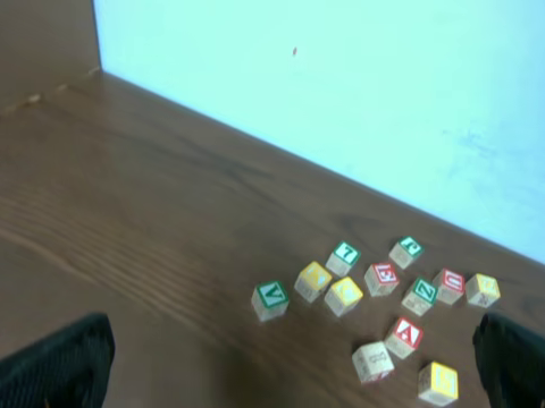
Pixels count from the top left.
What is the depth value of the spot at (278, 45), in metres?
0.537 metres
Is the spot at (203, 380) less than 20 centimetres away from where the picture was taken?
no
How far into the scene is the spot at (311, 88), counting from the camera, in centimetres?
55.6 centimetres
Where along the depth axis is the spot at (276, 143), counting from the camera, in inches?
25.4 inches
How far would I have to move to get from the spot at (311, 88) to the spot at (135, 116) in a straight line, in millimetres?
296 millimetres
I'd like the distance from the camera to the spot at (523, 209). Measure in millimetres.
534 millimetres
